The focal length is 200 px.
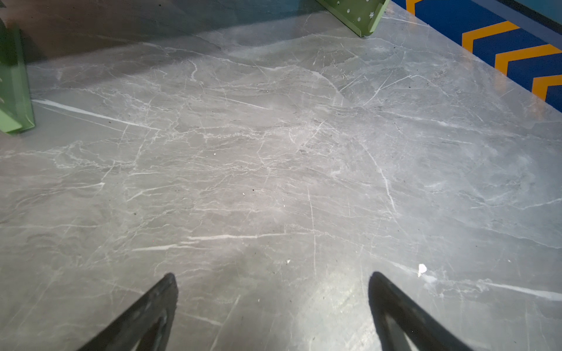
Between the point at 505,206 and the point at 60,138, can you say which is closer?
the point at 60,138

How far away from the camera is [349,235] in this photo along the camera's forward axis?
7.45 inches

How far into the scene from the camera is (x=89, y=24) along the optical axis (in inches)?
10.79

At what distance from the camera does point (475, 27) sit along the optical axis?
1.465 ft

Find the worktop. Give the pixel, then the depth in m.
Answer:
(328, 292), 0.164 m

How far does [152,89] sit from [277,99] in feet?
0.500

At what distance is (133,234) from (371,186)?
0.760 feet

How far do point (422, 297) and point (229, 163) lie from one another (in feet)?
0.694

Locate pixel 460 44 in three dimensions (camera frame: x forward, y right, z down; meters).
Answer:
(0.476, 0.451, -0.289)

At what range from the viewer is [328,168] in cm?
22.1

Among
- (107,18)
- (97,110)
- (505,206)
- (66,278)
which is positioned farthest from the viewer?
(107,18)

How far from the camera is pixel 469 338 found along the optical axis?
16.4cm

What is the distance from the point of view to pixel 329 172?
0.219m

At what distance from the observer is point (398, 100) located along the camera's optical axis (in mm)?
300

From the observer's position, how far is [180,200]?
0.180 metres

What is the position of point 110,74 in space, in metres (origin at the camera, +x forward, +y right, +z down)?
(0.237, -0.197, -0.110)

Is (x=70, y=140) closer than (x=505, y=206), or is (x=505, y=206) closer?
(x=70, y=140)

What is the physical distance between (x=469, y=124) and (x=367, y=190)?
23.0 centimetres
